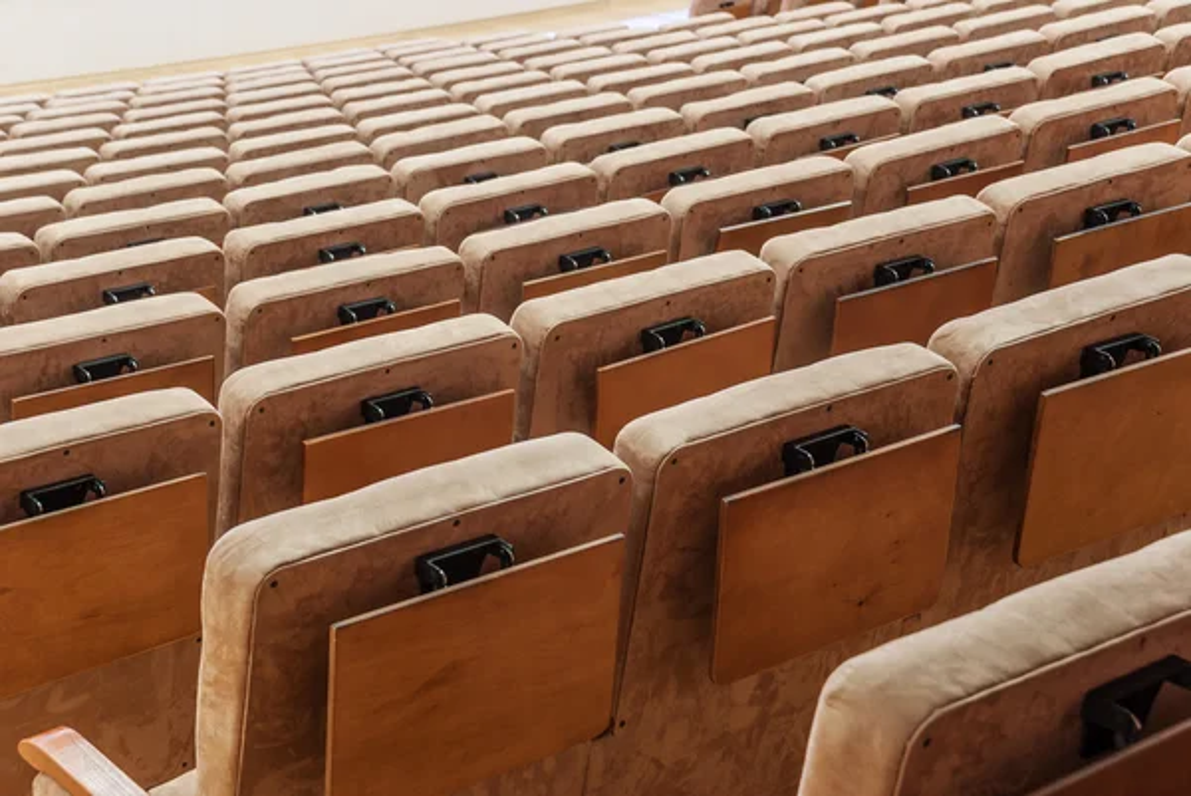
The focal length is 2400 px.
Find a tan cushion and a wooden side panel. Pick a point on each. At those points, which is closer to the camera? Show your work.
Tan cushion: at (618, 330), depth ≈ 404.1 cm
Wooden side panel: at (832, 552), depth ≈ 347.9 cm
Compare the depths: 347.9 < 404.1
Answer: wooden side panel
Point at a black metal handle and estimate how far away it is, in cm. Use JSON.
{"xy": [461, 562], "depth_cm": 313.1}
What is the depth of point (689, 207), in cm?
493.8
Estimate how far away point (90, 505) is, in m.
3.562
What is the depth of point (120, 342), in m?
4.287
